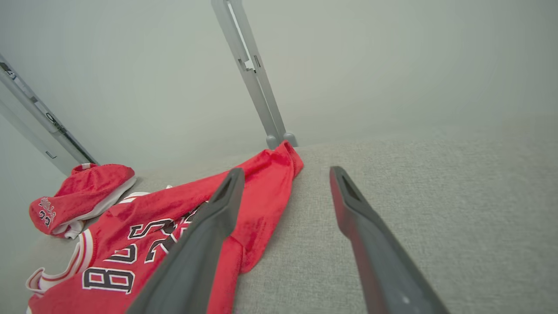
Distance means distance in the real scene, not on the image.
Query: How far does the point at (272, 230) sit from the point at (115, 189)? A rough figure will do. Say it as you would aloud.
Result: four hundred four millimetres
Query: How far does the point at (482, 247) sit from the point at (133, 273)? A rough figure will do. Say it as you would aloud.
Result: three hundred seventy-four millimetres
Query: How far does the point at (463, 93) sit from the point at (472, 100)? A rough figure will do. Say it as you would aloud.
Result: thirty-one millimetres
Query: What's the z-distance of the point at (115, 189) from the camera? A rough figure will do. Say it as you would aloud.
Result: four hundred forty-nine millimetres
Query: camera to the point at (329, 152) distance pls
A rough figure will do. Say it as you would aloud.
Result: three hundred sixty-four millimetres
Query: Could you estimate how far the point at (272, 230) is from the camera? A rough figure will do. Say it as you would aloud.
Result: two hundred thirty-three millimetres
